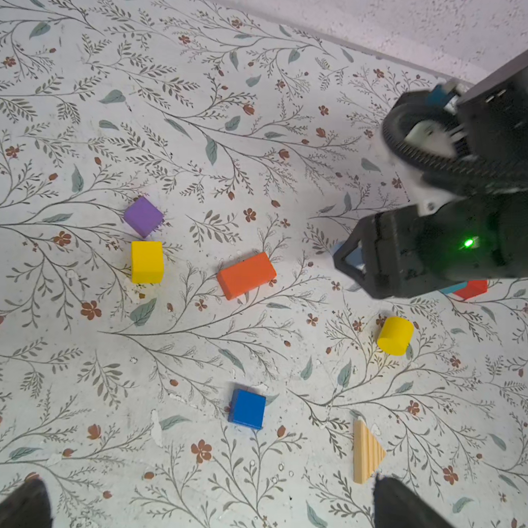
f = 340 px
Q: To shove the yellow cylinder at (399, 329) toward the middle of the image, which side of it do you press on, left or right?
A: right
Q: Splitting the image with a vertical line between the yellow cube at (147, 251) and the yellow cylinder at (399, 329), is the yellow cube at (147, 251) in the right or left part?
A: left
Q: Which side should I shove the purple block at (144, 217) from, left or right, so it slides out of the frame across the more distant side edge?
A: left
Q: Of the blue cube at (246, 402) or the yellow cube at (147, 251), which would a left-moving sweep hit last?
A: the yellow cube
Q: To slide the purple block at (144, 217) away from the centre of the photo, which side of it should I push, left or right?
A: right
